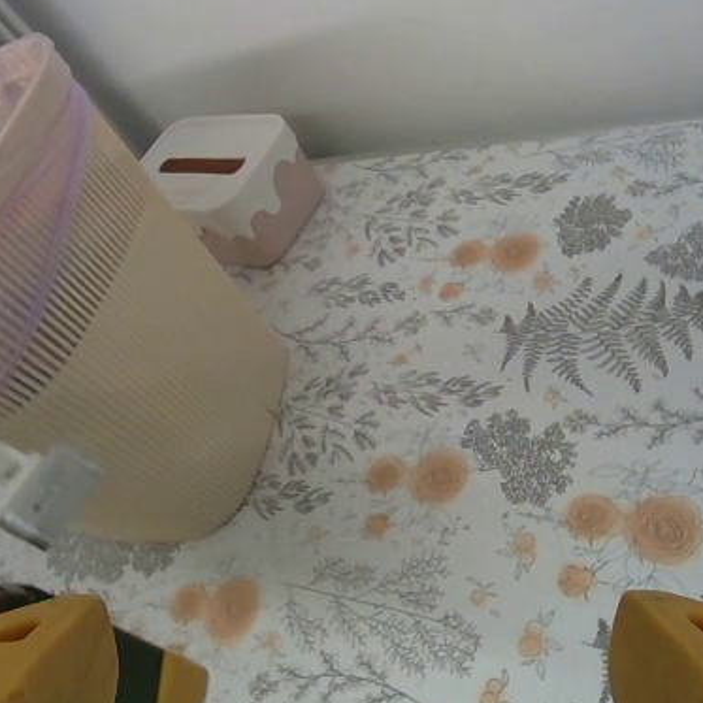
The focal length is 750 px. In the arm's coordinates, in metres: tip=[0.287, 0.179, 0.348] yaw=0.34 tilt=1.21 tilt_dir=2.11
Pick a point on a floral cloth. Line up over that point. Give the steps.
Floral cloth: at (609, 362)
Where the gripper would land: below the picture
Gap right in the picture ~ 0.017 m
Gap up in the picture ~ 0.278 m
Picture right, in the arm's axes = (cos(yaw), sin(yaw)) = (cos(0.34), sin(0.34)) = (0.943, 0.333)
Picture up, in the arm's axes = (-sin(yaw), cos(yaw)) = (-0.333, 0.943)
Move = gap right * picture right + gap up * picture up = 0.017 * (0.943, 0.333) + 0.278 * (-0.333, 0.943) = (-0.077, 0.268) m
Goal = tip + move = (0.287, 0.179) + (-0.077, 0.268) = (0.210, 0.447) m
Distance to move = sqrt((-0.077)**2 + 0.268**2) = 0.279 m
Already lined up (within 0.02 m)? 0.279 >= 0.02, so no
